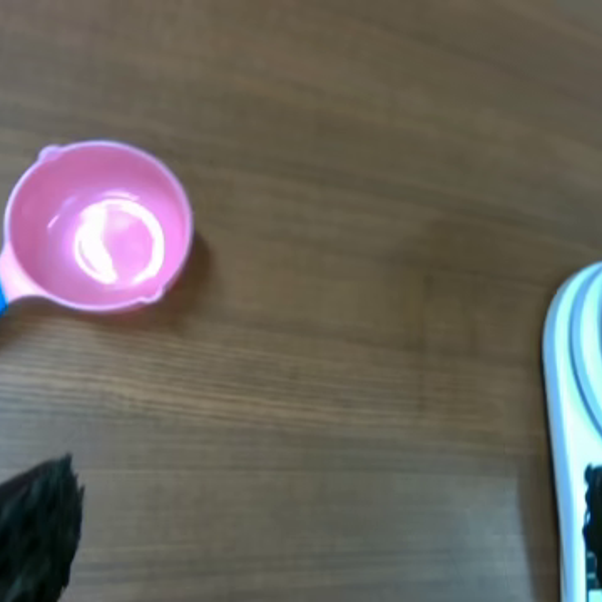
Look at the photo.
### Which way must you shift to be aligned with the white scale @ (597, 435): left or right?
right

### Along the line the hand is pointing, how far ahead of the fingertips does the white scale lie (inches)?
7.0

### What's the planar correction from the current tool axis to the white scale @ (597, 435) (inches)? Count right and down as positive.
[5.8, 5.3]

